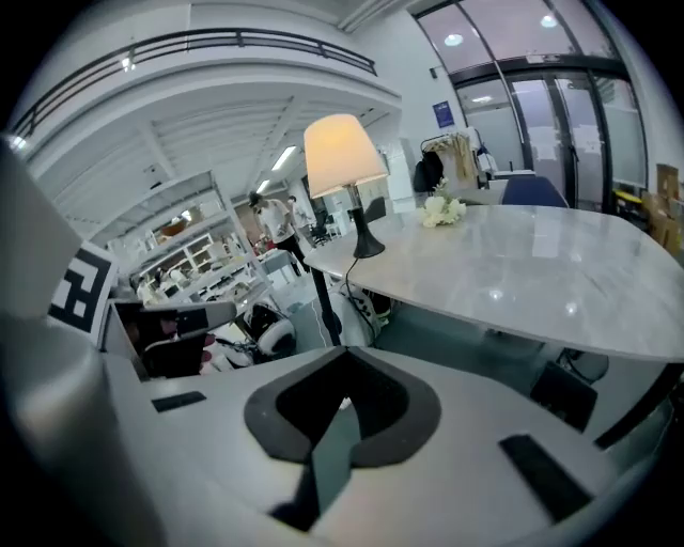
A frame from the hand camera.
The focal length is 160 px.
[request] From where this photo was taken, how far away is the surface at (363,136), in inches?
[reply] From the viewpoint of this photo, the surface at (363,136) is 12.4 inches away.
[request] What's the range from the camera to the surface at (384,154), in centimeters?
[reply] The camera is separated from the surface at (384,154) by 271.6 centimeters.
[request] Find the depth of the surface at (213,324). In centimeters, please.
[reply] From the viewpoint of this photo, the surface at (213,324) is 12.6 centimeters away.
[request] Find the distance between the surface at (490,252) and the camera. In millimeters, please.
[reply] Looking through the camera, the surface at (490,252) is about 267 millimeters away.
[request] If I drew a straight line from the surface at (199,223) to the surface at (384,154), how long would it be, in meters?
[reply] Straight-line distance, the surface at (199,223) to the surface at (384,154): 3.164 meters.
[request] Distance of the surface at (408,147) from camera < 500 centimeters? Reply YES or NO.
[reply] YES
